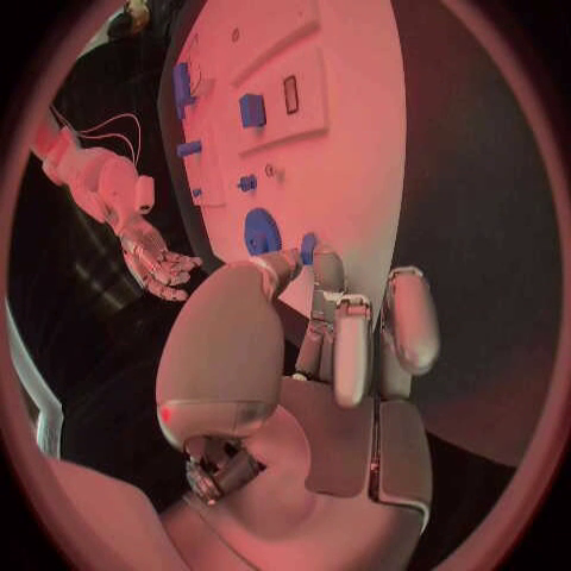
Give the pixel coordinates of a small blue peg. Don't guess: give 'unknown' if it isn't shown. [307, 249]
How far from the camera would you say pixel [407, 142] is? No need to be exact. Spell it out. Six centimetres
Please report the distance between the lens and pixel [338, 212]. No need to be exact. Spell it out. Twelve centimetres
